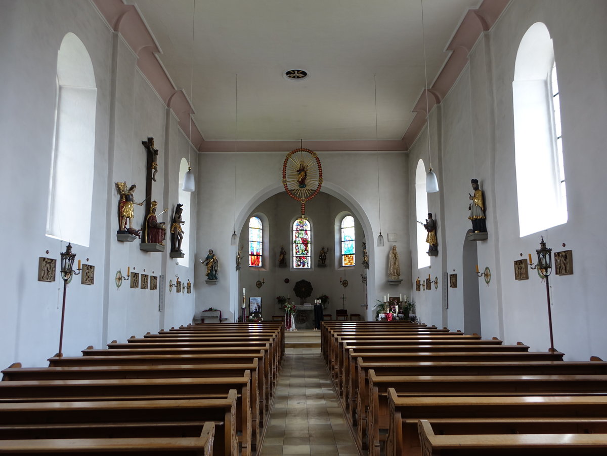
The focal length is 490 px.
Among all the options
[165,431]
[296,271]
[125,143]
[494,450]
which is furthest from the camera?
[296,271]

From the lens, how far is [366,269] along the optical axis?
1756 cm

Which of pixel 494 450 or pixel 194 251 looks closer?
pixel 494 450

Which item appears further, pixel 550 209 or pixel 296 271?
pixel 296 271

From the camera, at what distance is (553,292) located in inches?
259

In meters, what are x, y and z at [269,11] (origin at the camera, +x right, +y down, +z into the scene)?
(-0.59, -3.74, 8.52)

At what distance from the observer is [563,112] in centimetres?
629

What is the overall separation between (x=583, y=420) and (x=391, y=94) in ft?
34.5

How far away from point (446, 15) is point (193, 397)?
797 centimetres

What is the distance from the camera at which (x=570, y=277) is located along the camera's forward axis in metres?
6.09

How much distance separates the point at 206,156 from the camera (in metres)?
15.6

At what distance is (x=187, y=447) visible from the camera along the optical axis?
6.88 feet

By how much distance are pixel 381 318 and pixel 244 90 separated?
24.0 ft

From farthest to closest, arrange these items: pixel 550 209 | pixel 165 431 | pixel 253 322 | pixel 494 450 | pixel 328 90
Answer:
pixel 253 322, pixel 328 90, pixel 550 209, pixel 165 431, pixel 494 450

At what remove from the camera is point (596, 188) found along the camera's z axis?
5527 millimetres

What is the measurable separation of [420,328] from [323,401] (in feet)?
12.9

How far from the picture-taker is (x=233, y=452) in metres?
3.04

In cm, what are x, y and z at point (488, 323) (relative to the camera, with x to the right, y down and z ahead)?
(333, 171, 886)

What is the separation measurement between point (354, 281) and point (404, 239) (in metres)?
6.54

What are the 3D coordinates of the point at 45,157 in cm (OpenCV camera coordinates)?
(-320, -87, 611)

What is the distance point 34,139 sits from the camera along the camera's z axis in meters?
5.86

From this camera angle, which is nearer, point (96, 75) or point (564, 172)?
point (564, 172)

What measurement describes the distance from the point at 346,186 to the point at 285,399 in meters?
9.73
